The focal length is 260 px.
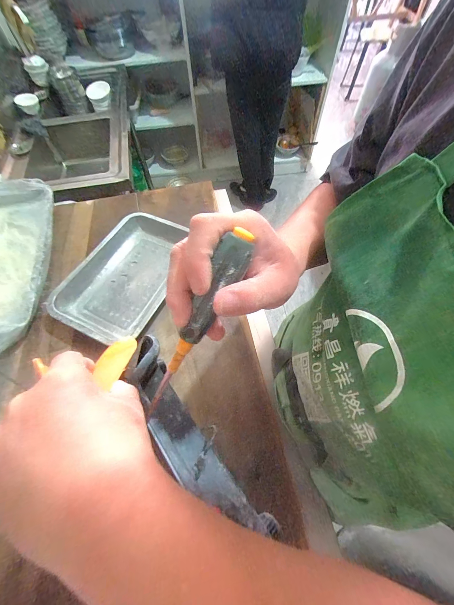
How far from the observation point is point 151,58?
4.556ft

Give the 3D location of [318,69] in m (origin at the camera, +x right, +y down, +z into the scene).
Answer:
(0.556, -1.412, 1.568)

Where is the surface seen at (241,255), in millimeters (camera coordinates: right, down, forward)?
(9, -29, 158)

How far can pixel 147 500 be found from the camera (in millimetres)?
122

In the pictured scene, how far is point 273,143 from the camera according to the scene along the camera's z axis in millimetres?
1830

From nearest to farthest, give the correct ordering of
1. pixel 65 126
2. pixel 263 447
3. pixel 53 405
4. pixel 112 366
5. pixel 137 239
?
1. pixel 53 405
2. pixel 112 366
3. pixel 263 447
4. pixel 137 239
5. pixel 65 126

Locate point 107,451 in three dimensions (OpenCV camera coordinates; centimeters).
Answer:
(-6.2, 7.8, 13.5)

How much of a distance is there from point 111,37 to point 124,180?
991 mm

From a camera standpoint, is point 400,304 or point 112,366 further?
point 112,366

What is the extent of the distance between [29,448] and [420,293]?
23.5cm

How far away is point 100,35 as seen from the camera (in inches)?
50.70

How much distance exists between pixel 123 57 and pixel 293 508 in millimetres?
1940

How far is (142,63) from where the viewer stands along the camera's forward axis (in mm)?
1395

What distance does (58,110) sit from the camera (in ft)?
4.001

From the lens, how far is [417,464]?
161mm

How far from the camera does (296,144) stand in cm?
191.3

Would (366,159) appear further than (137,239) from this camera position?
No

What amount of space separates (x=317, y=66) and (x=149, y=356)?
2041mm

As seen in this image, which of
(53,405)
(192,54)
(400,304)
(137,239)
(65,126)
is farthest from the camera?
(192,54)

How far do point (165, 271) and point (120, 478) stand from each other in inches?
19.60

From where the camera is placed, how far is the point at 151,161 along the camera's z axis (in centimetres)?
185.7

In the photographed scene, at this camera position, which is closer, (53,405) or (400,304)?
(53,405)

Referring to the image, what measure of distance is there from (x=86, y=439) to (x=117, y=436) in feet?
0.050
